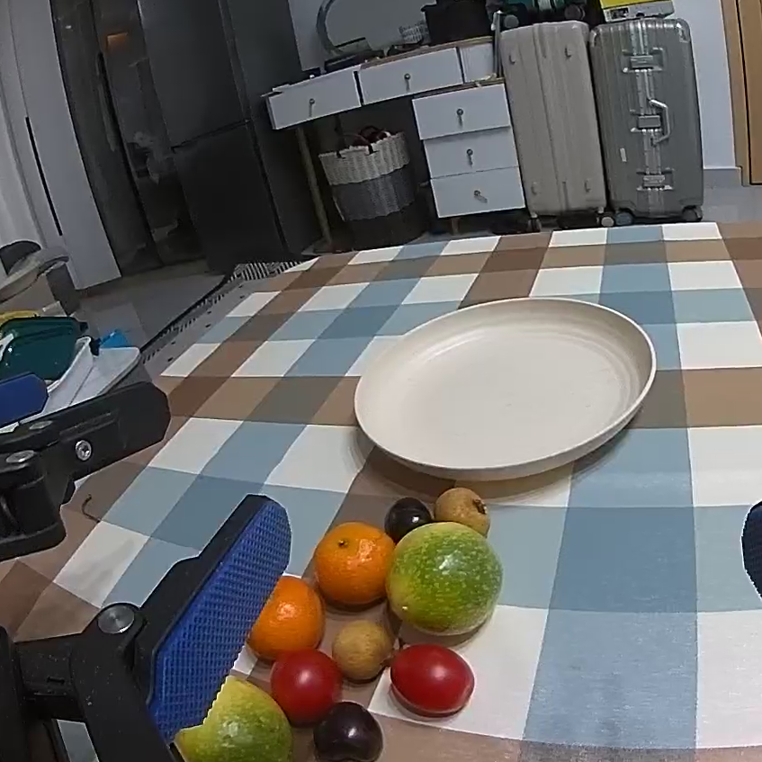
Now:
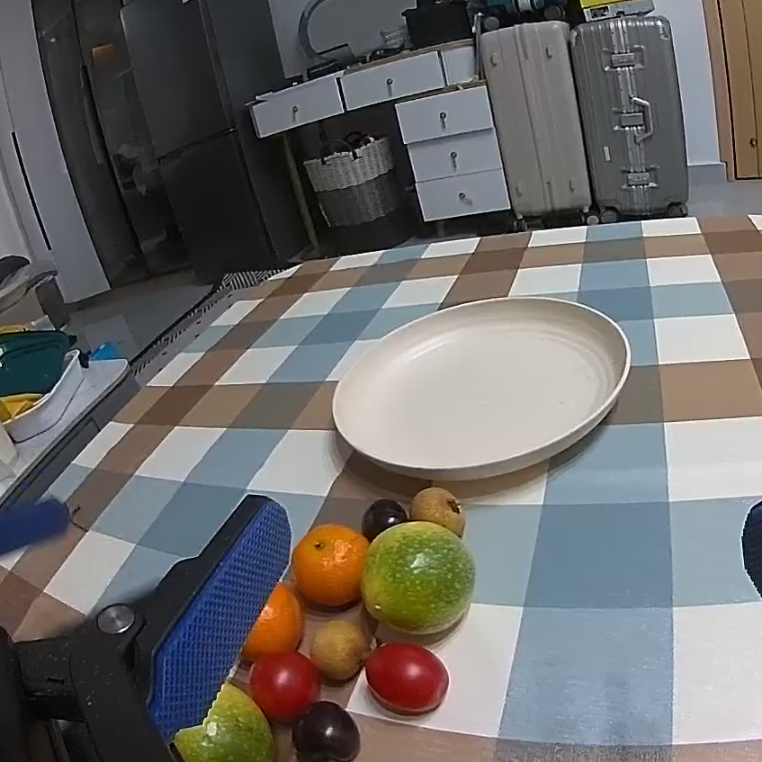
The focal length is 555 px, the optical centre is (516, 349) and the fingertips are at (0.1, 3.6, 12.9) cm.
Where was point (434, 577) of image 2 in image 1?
[463, 578]
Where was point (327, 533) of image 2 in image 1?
[351, 531]
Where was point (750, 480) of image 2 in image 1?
out of view
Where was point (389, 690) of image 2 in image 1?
[414, 691]
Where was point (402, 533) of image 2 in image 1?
[431, 534]
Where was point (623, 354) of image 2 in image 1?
[648, 358]
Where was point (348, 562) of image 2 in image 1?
[373, 562]
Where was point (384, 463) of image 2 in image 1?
[407, 461]
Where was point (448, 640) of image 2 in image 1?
[472, 642]
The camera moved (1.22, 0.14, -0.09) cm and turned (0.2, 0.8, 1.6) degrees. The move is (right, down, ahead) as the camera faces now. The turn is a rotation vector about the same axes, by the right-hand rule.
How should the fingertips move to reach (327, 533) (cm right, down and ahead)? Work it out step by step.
Match in image 1: (351, 531)
Lens distortion: too large to triangulate
Estimated depth ~ 26.4 cm
Right of the camera ~ -9.8 cm
Down from the camera ~ 9.5 cm
Offset = (right, down, depth) - fingertips = (-9.8, 9.5, 26.4) - (0.1, 3.6, 12.9) = (-9.9, 5.9, 13.5) cm
Would the fingertips close on that exact spot? no
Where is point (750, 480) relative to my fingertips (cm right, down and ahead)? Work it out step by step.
Match in image 1: out of view, so can't triangulate
Estimated depth ~ 29.2 cm
Right of the camera ~ 13.4 cm
Down from the camera ~ 7.5 cm
Offset = (right, down, depth) - fingertips = (13.4, 7.5, 29.2) - (0.1, 3.6, 12.9) = (13.3, 3.9, 16.3) cm
Would the fingertips close on that exact spot? no
